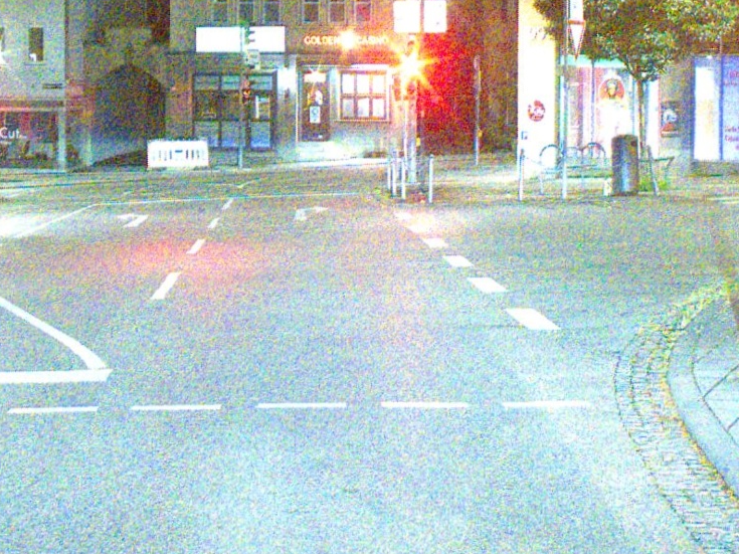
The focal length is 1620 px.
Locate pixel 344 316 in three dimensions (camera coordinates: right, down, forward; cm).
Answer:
(-21, 31, 1363)

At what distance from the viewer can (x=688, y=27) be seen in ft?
103

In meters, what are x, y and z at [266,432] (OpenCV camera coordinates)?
(-0.53, 0.76, 8.41)

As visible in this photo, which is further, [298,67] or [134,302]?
[298,67]

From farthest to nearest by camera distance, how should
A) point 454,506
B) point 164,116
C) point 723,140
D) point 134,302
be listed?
point 164,116 → point 723,140 → point 134,302 → point 454,506

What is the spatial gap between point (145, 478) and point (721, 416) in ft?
10.6

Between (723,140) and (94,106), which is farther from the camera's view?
(94,106)

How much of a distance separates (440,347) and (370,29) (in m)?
51.1

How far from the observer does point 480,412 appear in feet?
29.7

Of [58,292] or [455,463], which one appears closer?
[455,463]

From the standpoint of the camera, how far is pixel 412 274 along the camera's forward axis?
17433 mm

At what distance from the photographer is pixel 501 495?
700 cm

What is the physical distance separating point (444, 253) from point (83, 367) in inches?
393

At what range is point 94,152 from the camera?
6297 centimetres

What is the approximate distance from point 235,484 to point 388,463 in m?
0.77

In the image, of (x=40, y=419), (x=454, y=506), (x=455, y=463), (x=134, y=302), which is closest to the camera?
(x=454, y=506)

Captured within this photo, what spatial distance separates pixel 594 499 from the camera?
7.01 metres

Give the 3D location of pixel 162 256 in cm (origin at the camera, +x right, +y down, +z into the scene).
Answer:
(-268, -24, 2098)

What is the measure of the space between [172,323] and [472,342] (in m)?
2.81

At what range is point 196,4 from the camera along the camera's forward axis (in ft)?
203

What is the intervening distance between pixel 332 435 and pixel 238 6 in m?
55.0

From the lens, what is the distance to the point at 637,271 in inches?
668

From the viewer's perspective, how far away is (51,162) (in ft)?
200
